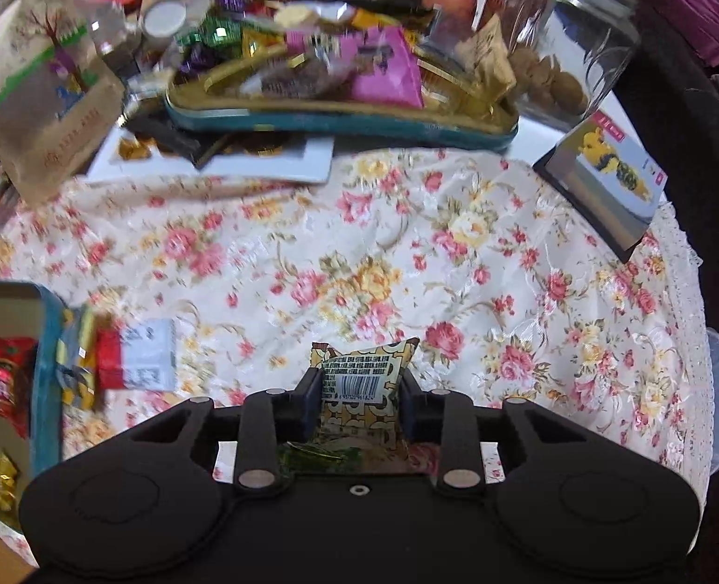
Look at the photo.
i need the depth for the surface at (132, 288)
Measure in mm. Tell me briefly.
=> It's about 216 mm away.
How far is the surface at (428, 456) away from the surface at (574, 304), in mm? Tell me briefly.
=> That's roughly 160 mm.
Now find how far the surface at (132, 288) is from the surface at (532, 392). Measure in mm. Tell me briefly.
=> Around 291 mm, point to point.
